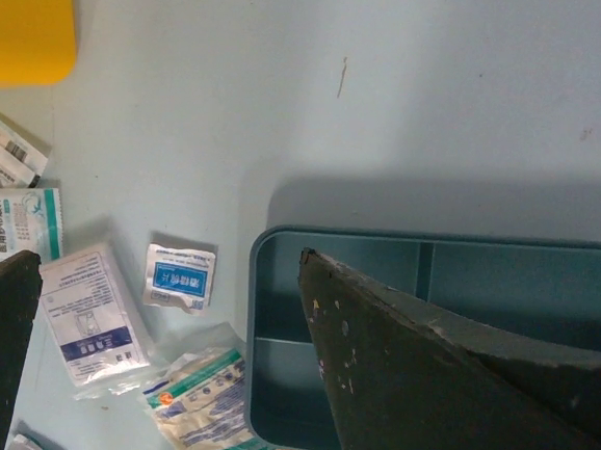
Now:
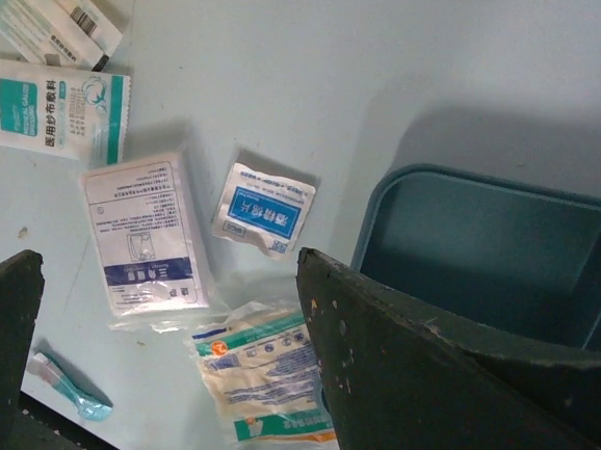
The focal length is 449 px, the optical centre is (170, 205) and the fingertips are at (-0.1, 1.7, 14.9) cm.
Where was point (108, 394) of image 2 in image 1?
out of view
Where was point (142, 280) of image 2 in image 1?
[93, 351]
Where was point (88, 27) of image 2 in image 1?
[21, 155]
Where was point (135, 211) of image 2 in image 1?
[78, 295]
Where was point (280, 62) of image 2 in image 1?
[169, 163]
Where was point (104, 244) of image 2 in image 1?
[58, 327]
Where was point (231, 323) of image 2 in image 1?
[171, 375]
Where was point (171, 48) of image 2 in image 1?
[86, 163]
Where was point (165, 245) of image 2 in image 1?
[106, 319]
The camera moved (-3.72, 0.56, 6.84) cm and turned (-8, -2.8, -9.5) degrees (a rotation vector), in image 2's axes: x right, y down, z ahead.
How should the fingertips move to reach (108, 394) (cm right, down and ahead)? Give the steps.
Same point in image 1: out of view, so can't triangulate
Depth by eye ≈ 34.3 cm
Right of the camera = (x - centre x) × depth / focal length = (108 - 170) × 34.3 / 449 = -4.7 cm
Down from the camera = (y - centre y) × depth / focal length = (394 - 205) × 34.3 / 449 = 14.4 cm
From the fingertips = (right, down, depth) - fingertips = (-4.7, 14.4, 34.3) - (-0.1, 1.7, 14.9) = (-4.6, 12.7, 19.4) cm
If I closed now, would that point be between the fingertips? no
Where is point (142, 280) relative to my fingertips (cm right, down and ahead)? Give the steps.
Same point in image 1: (93, 351)
Lens distortion: small
With the camera's turn undone = (93, 351) rotated by (8, 2.8, 9.5) degrees = (100, 272)
Disparity in x = 100 - 142 = -42 px
Pixels from centre = 100 - 170 = -70 px
Depth = (focal length × move right - pixels from centre × move ahead) / disparity = (449 × (-3.72) - (-70) × 6.84) / (-42) = (-1670.28 - (-478.8)) / (-42) = -1191.48 / (-42) = 28.4 cm
Right of the camera = (x - centre x) × depth / focal length = (142 - 170) × 28.4 / 449 = -1.8 cm
Down from the camera = (y - centre y) × depth / focal length = (280 - 205) × 28.4 / 449 = 4.7 cm
From the fingertips = (right, down, depth) - fingertips = (-1.8, 4.7, 28.4) - (-0.1, 1.7, 14.9) = (-1.7, 3.0, 13.5) cm
If I closed now, would that point be between the fingertips? no
